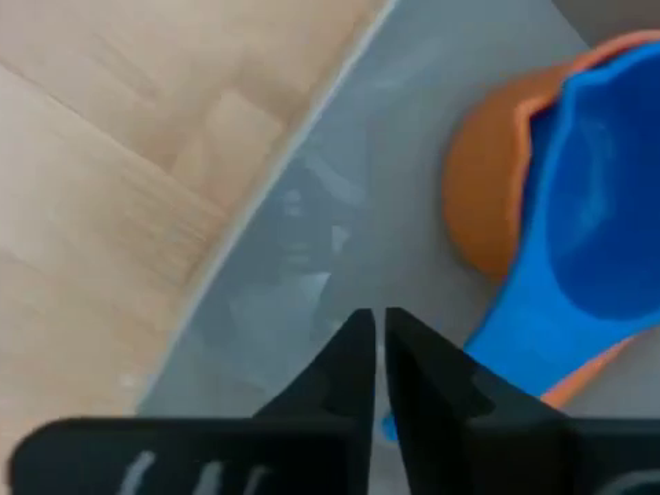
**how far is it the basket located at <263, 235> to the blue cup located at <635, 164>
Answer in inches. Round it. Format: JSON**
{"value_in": 5}

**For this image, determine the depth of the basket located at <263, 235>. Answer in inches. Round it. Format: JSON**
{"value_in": 6}

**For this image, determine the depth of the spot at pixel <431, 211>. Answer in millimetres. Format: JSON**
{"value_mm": 168}

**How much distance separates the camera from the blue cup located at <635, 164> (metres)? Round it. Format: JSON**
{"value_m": 0.15}

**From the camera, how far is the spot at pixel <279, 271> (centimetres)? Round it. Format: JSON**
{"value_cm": 16}

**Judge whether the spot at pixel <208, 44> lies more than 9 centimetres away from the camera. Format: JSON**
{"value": true}

